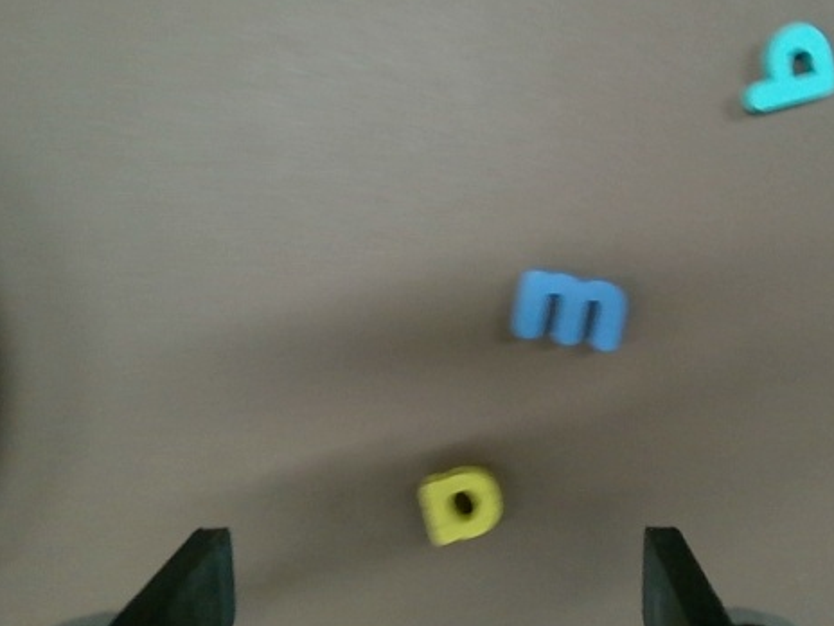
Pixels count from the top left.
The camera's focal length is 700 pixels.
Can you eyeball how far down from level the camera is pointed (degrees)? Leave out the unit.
82
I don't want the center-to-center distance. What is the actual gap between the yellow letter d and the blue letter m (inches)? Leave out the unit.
2
